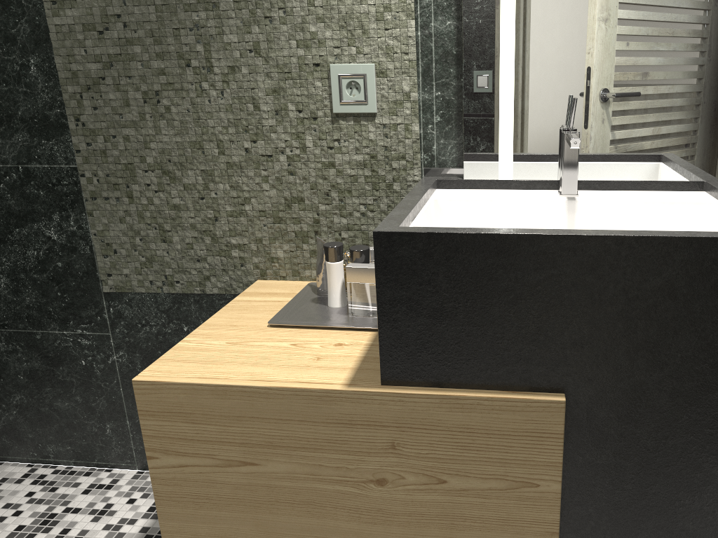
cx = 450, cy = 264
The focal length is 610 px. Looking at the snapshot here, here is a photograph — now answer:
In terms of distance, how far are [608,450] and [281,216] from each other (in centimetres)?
113

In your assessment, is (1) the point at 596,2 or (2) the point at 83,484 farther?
(2) the point at 83,484

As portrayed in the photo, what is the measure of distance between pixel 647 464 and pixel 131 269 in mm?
1605

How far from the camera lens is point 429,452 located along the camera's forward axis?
1249 mm

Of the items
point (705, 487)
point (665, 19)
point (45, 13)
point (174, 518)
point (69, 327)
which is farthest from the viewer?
point (69, 327)

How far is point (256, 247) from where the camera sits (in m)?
1.85

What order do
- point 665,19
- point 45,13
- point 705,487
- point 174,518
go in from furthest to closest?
point 45,13, point 665,19, point 174,518, point 705,487

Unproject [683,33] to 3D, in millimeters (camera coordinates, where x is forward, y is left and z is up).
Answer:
(1502, -572, 566)

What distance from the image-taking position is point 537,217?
1.56m

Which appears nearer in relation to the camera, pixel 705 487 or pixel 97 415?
pixel 705 487

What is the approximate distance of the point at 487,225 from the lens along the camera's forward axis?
1576mm

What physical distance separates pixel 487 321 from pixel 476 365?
10cm

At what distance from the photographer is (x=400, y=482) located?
1.28 metres

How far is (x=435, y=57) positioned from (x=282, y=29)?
42 centimetres

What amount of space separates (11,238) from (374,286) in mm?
18270

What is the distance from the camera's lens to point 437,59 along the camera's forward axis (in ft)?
5.35

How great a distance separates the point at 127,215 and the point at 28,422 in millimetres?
913

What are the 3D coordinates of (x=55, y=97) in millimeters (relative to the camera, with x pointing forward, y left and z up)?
(1784, 1152, 486)

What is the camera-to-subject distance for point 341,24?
5.34ft

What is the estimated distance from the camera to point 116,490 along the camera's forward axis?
2.06 metres

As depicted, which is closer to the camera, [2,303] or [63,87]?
[63,87]

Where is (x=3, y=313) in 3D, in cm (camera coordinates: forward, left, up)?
(203, 148, -16)

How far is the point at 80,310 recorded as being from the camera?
1991 mm
